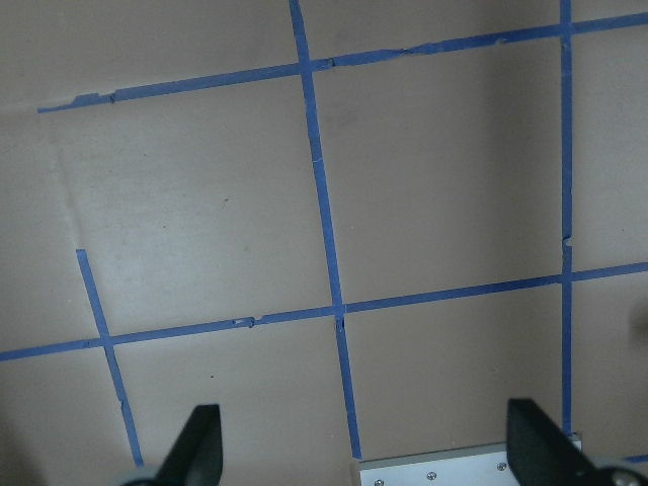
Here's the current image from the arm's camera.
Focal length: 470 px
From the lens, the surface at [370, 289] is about 0.483m away.
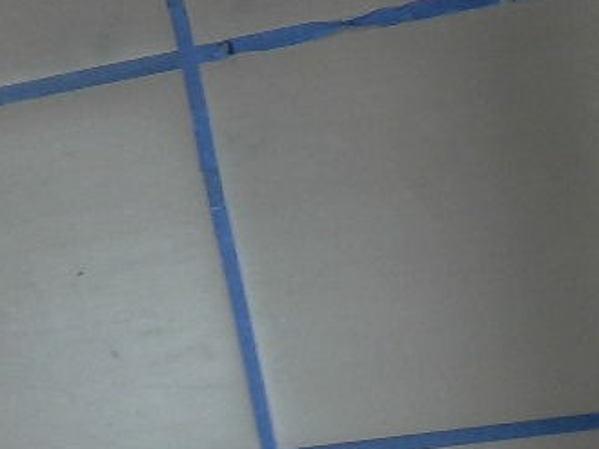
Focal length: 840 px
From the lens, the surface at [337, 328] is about 0.486m away.
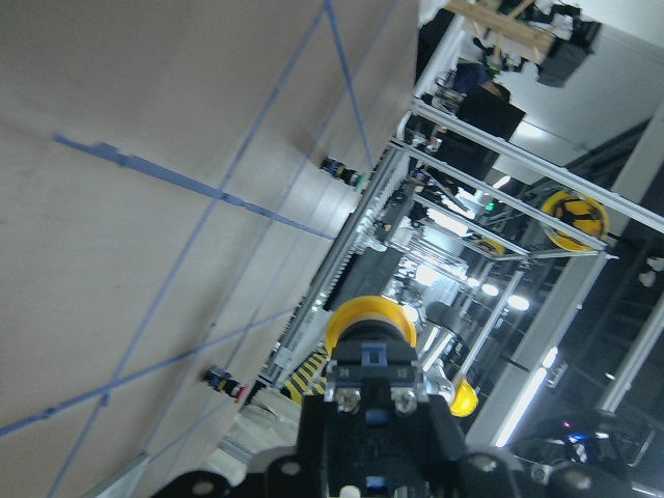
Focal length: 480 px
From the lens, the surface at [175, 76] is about 0.441m away.
